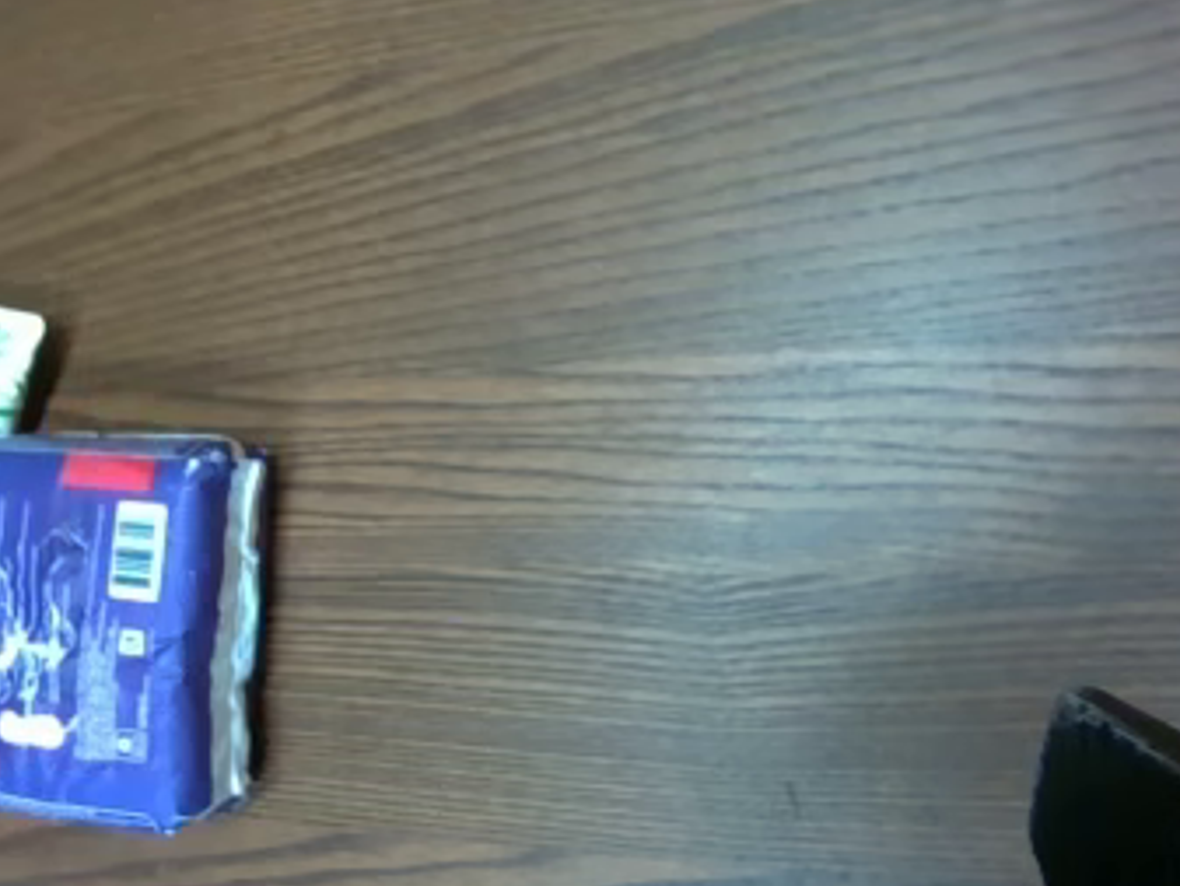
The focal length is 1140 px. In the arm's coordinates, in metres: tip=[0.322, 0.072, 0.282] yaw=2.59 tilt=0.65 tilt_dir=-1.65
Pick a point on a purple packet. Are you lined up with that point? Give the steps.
Purple packet: pixel (82, 632)
Where the gripper would land, going straight down: (781, 562)
Gap right in the picture ≈ -0.233 m
Gap up in the picture ≈ -0.027 m
Picture right, in the arm's axes = (cos(yaw), sin(yaw)) = (cos(2.59), sin(2.59)) = (-0.852, 0.524)
Picture up, in the arm's axes = (-sin(yaw), cos(yaw)) = (-0.524, -0.852)
Move = gap right · picture right + gap up · picture up = -0.233 · (-0.852, 0.524) + (-0.027) · (-0.524, -0.852) = (0.213, -0.099) m
Target = tip + move = (0.322, 0.072) + (0.213, -0.099) = (0.535, -0.027) m
Distance to move = √(0.213² + (-0.099)²) = 0.235 m
Lined up (within 0.02 m)? 0.235 ≥ 0.02, so no
